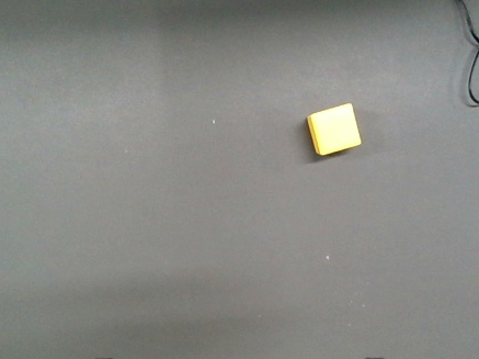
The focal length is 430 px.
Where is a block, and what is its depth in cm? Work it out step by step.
Pixel: (333, 125)
Opposite edges: (311, 136), (356, 123)
Size in pixels = sqrt((356 - 311)**2 + (136 - 123)**2) = 47 px
Actual size ~ 5.5 cm
Depth = focal length * actual size / size in pixels = 430 * 5.5 / 47 = 50.3 cm
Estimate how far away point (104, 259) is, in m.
0.582
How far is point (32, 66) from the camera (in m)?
0.539
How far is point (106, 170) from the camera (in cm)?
56.1
